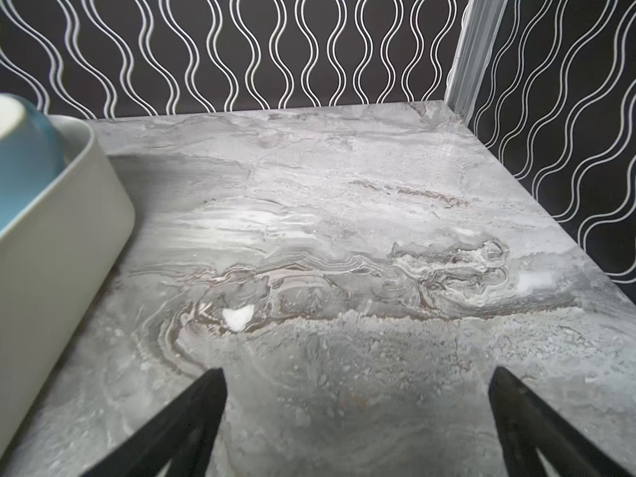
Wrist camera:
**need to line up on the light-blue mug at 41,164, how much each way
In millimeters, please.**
Left by 174 mm, up by 51 mm

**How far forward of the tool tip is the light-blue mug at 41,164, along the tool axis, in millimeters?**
Approximately 89 mm

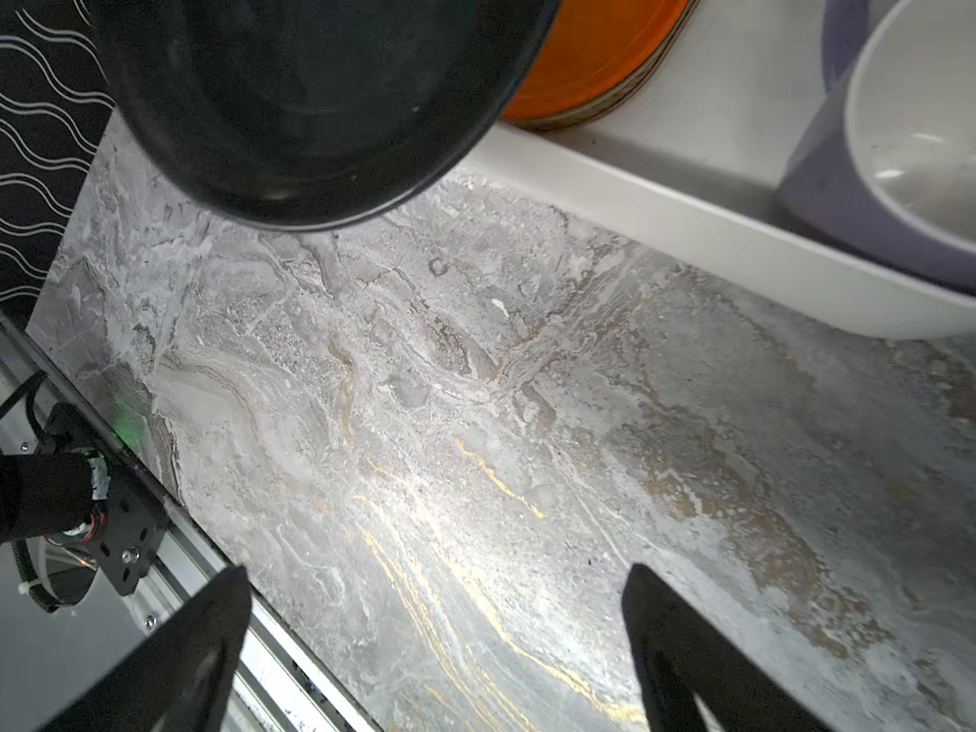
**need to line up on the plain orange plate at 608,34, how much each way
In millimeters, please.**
Right by 94 mm, up by 132 mm

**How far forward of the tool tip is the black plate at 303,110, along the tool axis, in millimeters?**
Approximately 83 mm

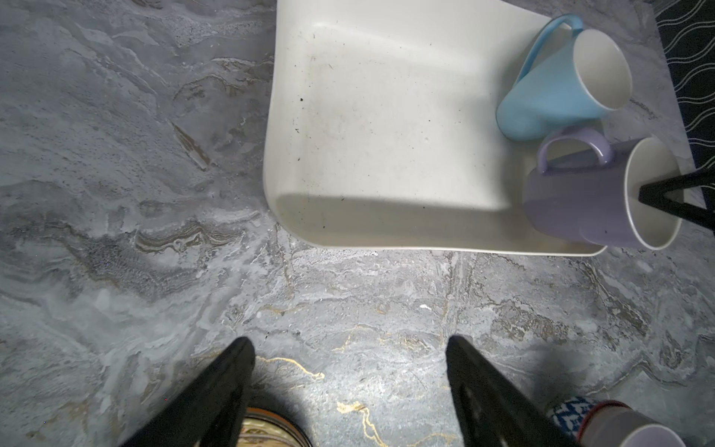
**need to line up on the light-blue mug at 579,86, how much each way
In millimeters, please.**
Right by 221 mm, up by 80 mm

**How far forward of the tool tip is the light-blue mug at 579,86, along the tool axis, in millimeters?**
Approximately 199 mm

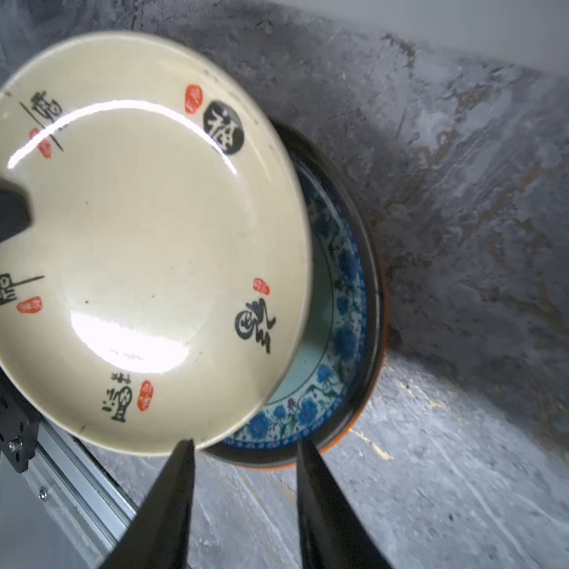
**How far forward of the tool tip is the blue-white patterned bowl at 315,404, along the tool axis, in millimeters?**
Approximately 35 mm

